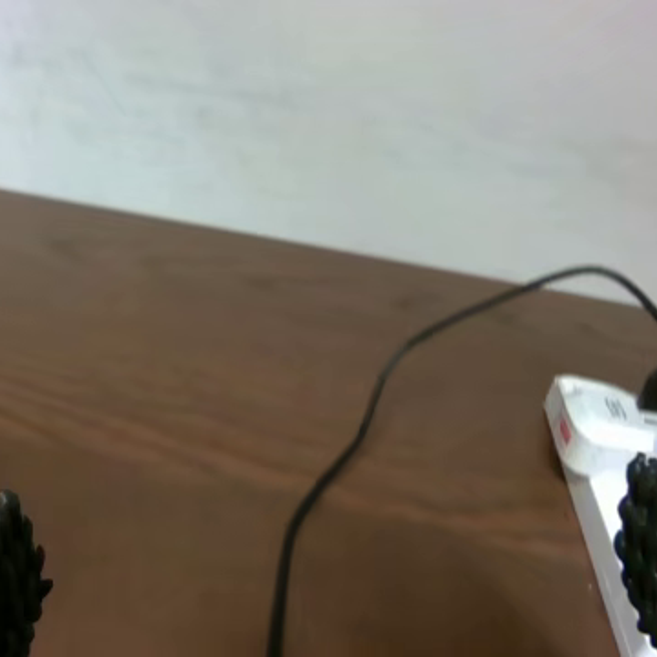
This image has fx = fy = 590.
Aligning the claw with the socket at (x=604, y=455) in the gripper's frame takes 0.160 m to the right and 0.127 m down.
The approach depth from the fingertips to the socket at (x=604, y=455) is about 0.193 m.
